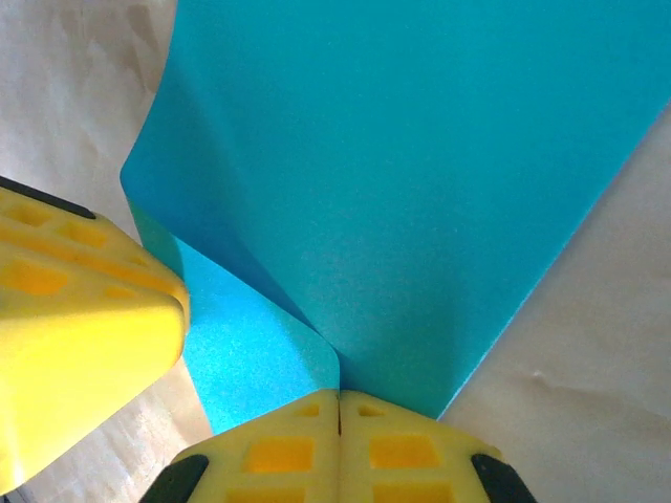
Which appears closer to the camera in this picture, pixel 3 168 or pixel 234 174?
pixel 234 174

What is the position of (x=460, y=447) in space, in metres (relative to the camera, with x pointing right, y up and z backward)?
(0.020, -0.031, -0.066)

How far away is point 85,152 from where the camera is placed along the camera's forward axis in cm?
13.4

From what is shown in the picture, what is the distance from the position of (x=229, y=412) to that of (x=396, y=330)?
0.063 m

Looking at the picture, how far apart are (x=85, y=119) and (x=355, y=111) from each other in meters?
0.100

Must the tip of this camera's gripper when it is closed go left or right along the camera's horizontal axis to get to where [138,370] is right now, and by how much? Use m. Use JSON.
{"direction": "left", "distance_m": 0.041}

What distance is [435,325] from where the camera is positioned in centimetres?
7.6

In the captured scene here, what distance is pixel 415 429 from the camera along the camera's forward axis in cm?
7.2

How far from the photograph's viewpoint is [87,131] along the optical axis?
0.429ft

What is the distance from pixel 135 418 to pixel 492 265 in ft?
0.478

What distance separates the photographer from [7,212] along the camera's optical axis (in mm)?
89

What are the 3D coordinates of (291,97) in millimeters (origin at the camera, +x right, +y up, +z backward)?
(-9, 32, -84)

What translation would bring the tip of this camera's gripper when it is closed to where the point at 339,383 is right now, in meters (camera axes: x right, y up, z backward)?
(0.000, 0.007, 0.001)

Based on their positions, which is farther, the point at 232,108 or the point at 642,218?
the point at 232,108

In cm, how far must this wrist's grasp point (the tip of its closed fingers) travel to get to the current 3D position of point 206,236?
5.5

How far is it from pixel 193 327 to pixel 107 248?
34 mm

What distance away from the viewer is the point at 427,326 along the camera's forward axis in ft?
0.253

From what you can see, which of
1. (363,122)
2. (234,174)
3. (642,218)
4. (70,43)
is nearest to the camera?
(642,218)

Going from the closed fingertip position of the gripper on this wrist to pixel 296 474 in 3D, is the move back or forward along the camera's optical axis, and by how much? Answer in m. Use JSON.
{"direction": "back", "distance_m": 0.034}

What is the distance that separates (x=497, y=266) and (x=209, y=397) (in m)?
0.092

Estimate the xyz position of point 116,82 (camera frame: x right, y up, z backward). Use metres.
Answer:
(-0.062, 0.049, -0.116)

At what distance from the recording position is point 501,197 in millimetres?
65

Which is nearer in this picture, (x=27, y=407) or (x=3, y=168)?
(x=27, y=407)

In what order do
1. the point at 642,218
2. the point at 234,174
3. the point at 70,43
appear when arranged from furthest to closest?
the point at 70,43
the point at 234,174
the point at 642,218

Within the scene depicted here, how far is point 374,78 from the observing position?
73mm

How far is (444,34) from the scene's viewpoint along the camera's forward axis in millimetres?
65

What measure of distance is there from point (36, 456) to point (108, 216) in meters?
0.082
